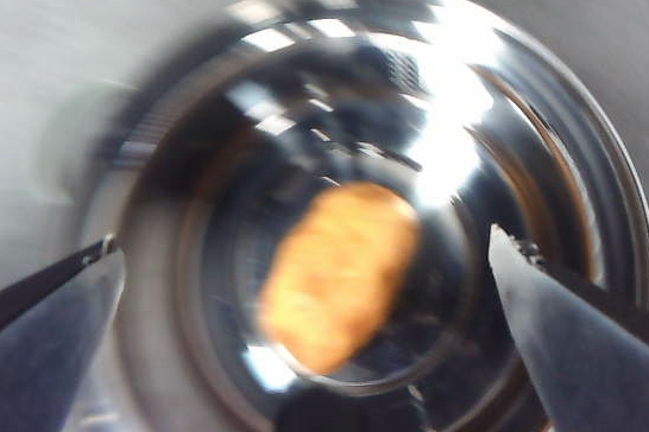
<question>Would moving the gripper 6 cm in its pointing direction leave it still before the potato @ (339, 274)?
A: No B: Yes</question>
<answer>B</answer>
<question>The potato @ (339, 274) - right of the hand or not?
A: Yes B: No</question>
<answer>A</answer>
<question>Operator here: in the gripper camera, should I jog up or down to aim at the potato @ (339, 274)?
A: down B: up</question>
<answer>A</answer>
